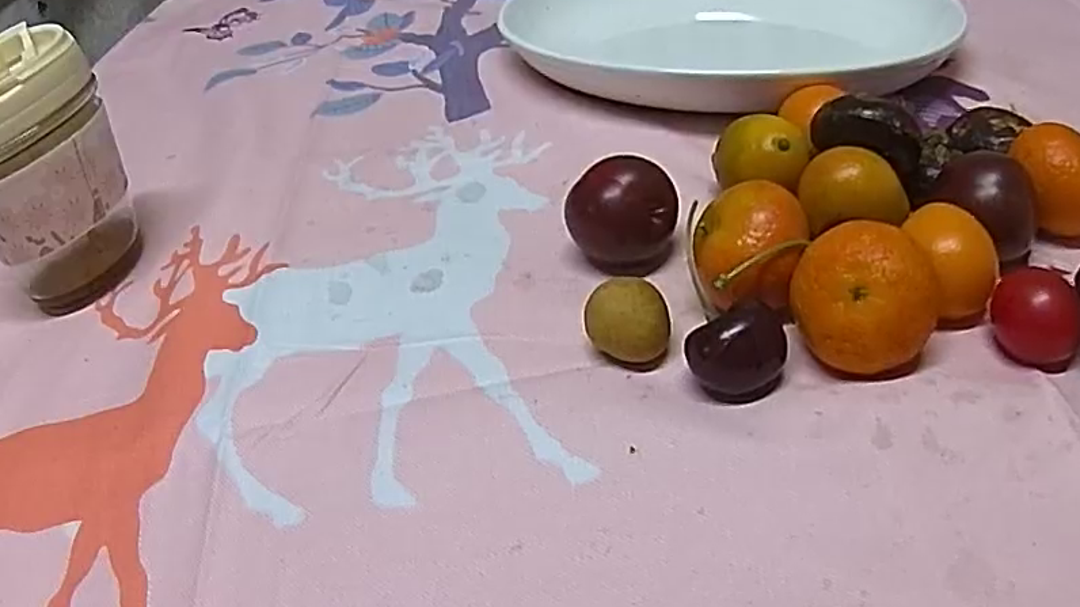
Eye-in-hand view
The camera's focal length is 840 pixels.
From the point of view of a person staring straight into this camera, is the plastic jar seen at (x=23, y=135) toward their right or left? Right
If a finger tracing straight across the picture must touch the yellow-green fruit seen at (x=626, y=318) before the plastic jar, does it start from the right or left? Right
To bring the yellow-green fruit seen at (x=626, y=318) into the middle of the view after focusing on the red tomato seen at (x=1033, y=306), should I tell the operator to pan left or right? Left
If y counts upward from the bottom of the image, does min(y of the red tomato seen at (x=1033, y=306), y of the plastic jar) equal the y of the red tomato seen at (x=1033, y=306)? Yes
